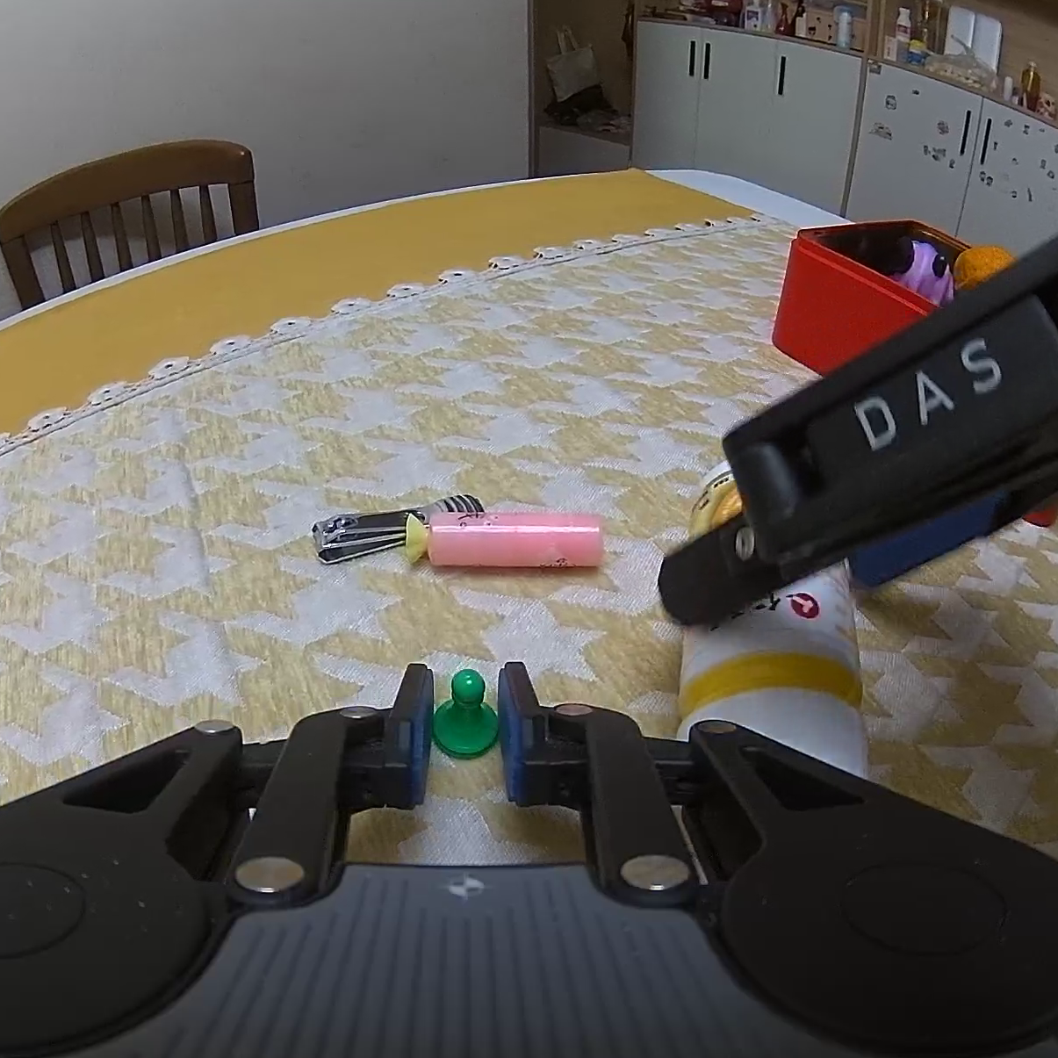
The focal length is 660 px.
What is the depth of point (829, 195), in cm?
177.2
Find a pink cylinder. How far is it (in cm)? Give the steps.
Location: (462, 538)
Edge pixels: (428, 540), (602, 540)
Apparent size = 602 − 428 = 174 px
Real size ≈ 5.3 cm
Depth = focal length × real size / apparent size = 660 × 5.3 / 174 = 20.1 cm
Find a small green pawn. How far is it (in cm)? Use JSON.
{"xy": [467, 725], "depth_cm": 15.3}
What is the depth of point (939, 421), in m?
0.07
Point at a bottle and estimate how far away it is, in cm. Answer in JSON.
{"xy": [779, 669], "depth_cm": 12.1}
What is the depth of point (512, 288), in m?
0.36
